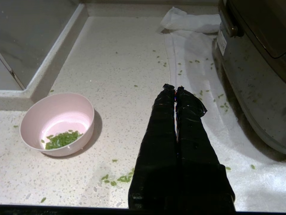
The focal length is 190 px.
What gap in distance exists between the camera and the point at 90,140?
352mm

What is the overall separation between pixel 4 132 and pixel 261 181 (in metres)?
0.45

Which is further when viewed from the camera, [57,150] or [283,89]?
[57,150]

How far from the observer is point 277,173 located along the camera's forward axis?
0.955ft

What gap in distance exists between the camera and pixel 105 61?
50.0 centimetres

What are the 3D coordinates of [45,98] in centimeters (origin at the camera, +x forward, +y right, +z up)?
(35.9, -17.4, 1.6)

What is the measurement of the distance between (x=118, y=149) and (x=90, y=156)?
0.161ft

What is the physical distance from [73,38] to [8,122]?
0.28 meters

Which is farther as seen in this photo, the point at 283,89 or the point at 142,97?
the point at 142,97

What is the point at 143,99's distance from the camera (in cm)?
40.9

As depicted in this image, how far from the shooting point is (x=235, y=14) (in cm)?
31.8

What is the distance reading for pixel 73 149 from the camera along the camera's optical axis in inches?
12.51

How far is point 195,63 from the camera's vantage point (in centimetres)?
47.5

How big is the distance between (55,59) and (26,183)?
27.3 centimetres

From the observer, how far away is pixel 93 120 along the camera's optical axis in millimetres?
329

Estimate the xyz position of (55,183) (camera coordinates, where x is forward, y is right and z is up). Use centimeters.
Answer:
(30.7, -13.5, -11.9)

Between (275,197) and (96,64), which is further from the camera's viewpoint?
(96,64)
